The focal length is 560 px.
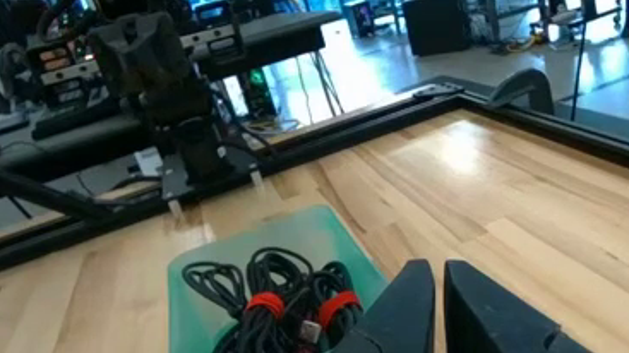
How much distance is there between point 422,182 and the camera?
58.1 centimetres

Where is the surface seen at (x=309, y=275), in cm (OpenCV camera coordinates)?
(-0.2, 7.2, 40.6)

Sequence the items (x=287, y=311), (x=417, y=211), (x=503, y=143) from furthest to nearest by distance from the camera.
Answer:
(x=503, y=143), (x=417, y=211), (x=287, y=311)

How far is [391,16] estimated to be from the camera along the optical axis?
5205 mm

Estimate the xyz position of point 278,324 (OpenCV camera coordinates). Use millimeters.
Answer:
(-20, 89, 336)

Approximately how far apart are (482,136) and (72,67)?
439 mm

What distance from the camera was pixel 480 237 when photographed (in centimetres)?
44.6

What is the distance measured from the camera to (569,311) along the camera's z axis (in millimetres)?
333

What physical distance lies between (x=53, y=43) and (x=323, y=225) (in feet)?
0.966

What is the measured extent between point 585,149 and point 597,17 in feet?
13.994

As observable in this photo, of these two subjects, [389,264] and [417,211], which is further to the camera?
[417,211]

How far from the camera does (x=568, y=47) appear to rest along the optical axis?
3.895 meters

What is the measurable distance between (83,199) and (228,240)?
1.179 feet

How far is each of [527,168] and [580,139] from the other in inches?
2.68

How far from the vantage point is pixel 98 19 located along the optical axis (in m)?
0.539

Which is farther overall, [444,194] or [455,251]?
[444,194]

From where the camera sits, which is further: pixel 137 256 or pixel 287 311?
pixel 137 256

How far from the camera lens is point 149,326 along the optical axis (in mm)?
477

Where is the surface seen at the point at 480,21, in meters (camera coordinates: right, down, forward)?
(1.440, -1.337, 4.617)

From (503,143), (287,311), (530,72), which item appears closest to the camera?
(287,311)

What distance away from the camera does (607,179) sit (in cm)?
47.1

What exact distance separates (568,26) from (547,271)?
433.4cm

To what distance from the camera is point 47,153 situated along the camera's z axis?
3.286ft
